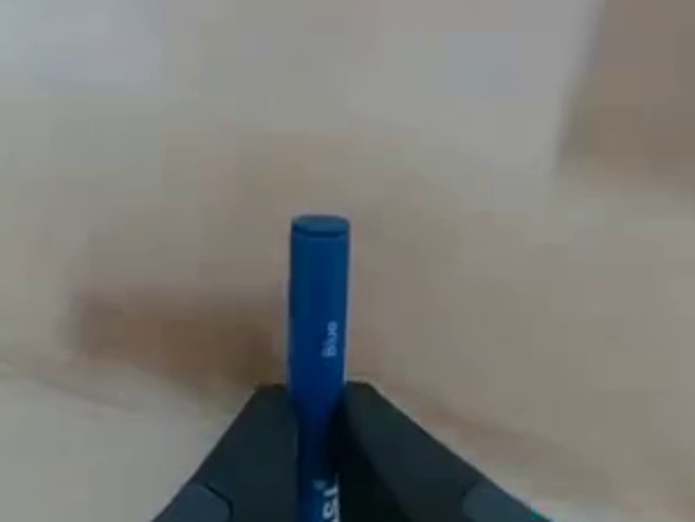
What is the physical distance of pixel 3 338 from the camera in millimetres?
111

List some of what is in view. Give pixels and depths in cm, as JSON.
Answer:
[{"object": "dark blue pen", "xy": [319, 312], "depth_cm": 9.7}]

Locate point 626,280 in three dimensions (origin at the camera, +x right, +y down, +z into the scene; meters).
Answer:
(0.041, 0.003, 0.118)

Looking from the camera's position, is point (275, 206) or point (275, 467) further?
point (275, 206)

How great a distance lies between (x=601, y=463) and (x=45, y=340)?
0.297ft

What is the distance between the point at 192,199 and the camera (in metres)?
0.109

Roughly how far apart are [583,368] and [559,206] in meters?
0.026

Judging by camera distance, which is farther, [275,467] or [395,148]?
[395,148]

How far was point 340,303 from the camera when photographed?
9.8 centimetres

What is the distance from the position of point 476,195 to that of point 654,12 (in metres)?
0.034

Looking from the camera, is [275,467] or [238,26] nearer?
[275,467]

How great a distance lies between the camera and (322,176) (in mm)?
110

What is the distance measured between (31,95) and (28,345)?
38 mm

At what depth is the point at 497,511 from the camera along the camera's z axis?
7.1cm

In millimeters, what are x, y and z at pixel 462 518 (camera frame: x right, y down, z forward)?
(10, 23, 68)

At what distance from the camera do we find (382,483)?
7.5cm

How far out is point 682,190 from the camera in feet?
0.379

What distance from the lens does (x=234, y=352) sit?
0.115 meters
